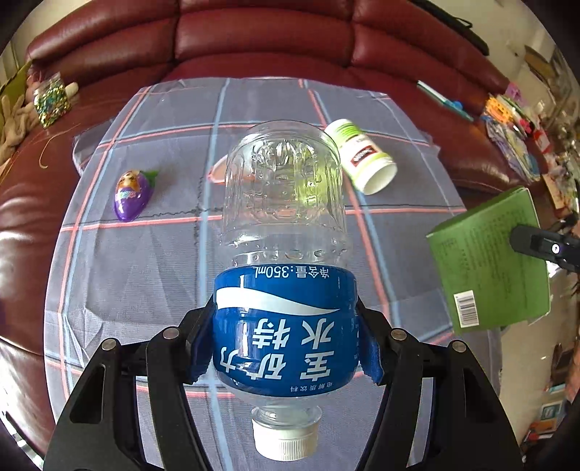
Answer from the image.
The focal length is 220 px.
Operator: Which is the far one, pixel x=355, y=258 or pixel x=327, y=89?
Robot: pixel x=327, y=89
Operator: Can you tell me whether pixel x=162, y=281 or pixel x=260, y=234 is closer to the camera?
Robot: pixel x=260, y=234
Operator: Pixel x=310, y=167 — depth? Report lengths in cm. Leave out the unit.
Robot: 8.9
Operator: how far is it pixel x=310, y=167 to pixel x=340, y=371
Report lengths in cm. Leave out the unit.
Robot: 8.0
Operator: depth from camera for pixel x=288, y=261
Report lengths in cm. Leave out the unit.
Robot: 7.7
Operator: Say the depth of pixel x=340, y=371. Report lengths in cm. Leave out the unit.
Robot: 6.5
